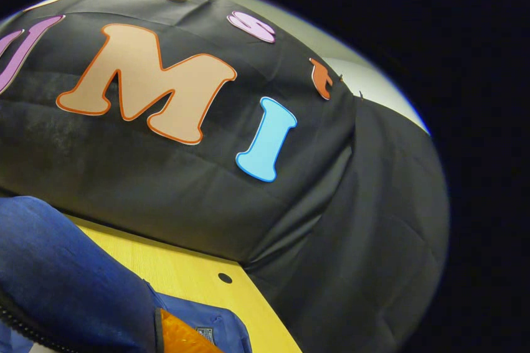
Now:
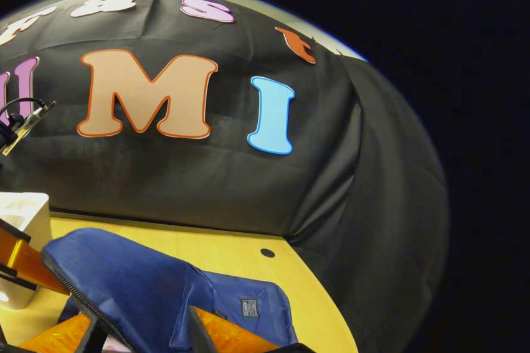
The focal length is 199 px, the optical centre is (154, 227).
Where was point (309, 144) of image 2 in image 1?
[292, 176]
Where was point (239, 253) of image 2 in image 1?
[196, 274]
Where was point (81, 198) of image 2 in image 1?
[33, 183]
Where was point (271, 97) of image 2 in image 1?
[273, 121]
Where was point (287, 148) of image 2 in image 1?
[271, 175]
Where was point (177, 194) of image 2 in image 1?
[143, 200]
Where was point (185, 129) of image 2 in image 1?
[176, 130]
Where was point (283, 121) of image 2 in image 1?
[275, 148]
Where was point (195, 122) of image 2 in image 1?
[190, 125]
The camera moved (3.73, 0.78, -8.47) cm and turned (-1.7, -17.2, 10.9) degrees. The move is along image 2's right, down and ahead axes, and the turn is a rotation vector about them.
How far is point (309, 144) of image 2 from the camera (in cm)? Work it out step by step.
In image 1: (292, 176)
Lens distortion: too large to triangulate
Depth by eye ~ 45.0 cm
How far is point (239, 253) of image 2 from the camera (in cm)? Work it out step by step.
In image 1: (196, 274)
Lens distortion: too large to triangulate
Depth by eye ~ 55.6 cm
